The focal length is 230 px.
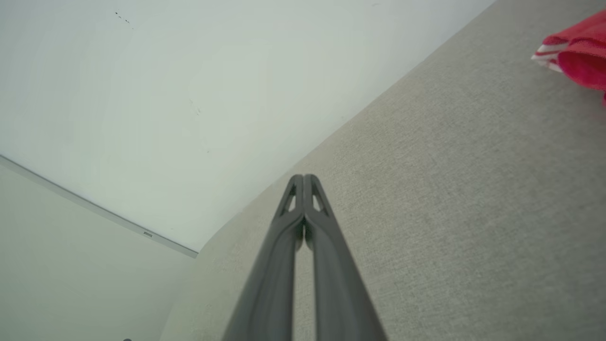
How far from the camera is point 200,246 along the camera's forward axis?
1069 millimetres

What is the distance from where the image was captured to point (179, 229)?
100.7cm

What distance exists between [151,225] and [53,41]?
74.1cm

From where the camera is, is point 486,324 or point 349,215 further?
point 349,215

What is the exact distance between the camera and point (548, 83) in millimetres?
185

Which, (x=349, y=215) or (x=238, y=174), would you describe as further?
(x=238, y=174)

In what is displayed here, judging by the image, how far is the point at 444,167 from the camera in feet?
0.708

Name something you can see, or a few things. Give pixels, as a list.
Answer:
- garment (578, 57)

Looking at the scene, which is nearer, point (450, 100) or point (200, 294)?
point (450, 100)

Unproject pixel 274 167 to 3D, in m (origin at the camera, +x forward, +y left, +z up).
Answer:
(0.745, 0.089, -0.001)

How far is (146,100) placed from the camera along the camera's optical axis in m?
0.642

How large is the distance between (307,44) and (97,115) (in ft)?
2.082

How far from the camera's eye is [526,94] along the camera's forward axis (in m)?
0.195

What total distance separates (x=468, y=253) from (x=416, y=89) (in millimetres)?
242

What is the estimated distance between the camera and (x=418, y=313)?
6.62 inches

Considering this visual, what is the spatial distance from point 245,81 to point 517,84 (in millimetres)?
536

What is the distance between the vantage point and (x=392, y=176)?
26.0 cm

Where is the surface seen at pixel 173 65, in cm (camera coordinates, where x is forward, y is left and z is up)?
(57.9, 32.7, 25.8)
